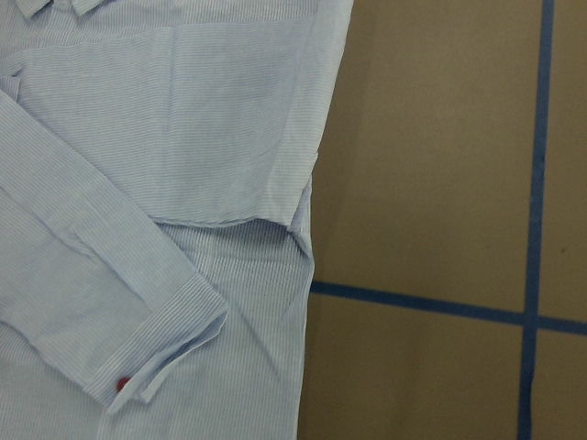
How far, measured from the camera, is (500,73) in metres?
0.357

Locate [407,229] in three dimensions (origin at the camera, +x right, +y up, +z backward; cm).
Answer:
(9.0, -0.9, -33.6)

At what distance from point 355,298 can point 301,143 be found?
128 mm

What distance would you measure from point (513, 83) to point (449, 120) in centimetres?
6.2

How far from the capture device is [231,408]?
31.8 centimetres

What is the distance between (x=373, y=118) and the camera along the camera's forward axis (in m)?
0.359

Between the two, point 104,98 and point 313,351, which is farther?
point 104,98

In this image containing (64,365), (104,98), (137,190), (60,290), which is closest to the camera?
(64,365)

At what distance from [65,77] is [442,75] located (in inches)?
13.43

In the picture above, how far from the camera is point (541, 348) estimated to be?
1.012ft

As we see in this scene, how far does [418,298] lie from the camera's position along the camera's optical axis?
324mm

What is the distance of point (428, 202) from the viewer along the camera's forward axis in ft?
1.113

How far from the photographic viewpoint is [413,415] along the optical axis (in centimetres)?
30.6

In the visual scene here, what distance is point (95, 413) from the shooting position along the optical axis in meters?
0.322

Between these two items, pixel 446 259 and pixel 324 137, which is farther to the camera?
pixel 324 137

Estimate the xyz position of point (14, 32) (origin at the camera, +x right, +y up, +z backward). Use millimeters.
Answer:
(-273, 182, -411)

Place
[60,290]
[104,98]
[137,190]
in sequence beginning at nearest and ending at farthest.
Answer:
[60,290], [137,190], [104,98]

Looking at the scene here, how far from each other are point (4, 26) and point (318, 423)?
0.467m

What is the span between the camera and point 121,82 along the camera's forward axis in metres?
0.388

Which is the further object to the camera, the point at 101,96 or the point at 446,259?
the point at 101,96

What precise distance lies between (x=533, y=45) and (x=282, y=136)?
0.757 feet

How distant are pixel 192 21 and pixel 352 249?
0.259 metres

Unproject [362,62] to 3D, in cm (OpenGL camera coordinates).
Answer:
(6.0, 13.6, -37.1)
